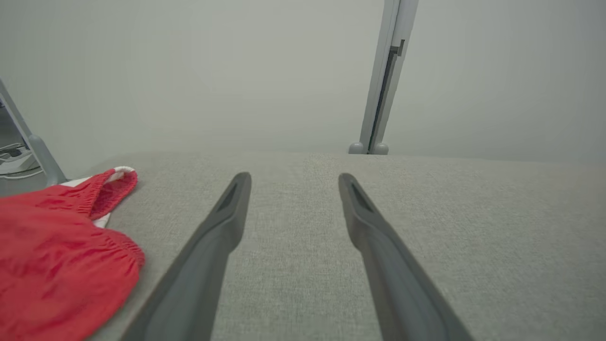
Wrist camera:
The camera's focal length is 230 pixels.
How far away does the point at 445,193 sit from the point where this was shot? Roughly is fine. Around 11 inches.
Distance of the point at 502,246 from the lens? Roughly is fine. Roughly 8 inches.
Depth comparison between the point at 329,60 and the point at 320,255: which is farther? the point at 329,60
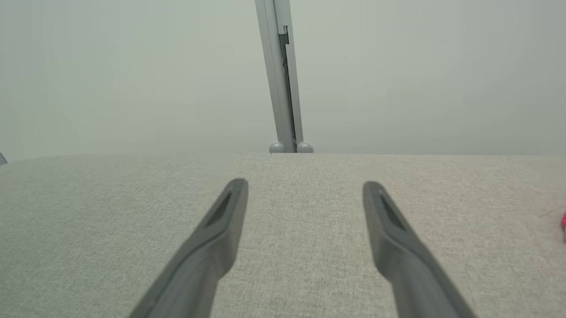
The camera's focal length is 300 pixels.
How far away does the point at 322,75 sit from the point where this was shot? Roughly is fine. Around 25 inches.
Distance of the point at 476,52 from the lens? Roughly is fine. Roughly 20 inches.
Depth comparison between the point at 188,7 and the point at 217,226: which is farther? the point at 188,7
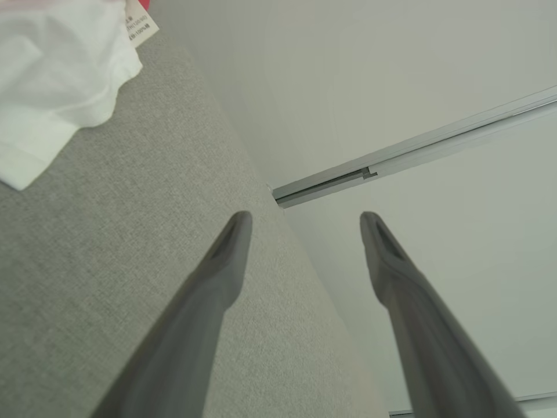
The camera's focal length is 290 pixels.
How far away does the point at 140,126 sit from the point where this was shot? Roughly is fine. Around 9 inches.
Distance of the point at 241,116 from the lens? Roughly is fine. Roughly 26 inches.
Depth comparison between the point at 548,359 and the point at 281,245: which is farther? the point at 548,359
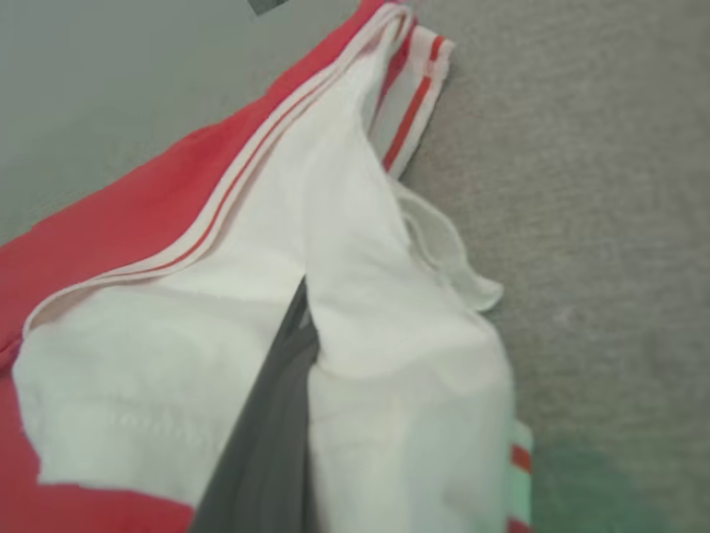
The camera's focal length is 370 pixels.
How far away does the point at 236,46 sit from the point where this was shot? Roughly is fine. Around 8 inches.
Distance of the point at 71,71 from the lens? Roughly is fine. Roughly 22 inches.
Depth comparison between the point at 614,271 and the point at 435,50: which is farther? the point at 435,50
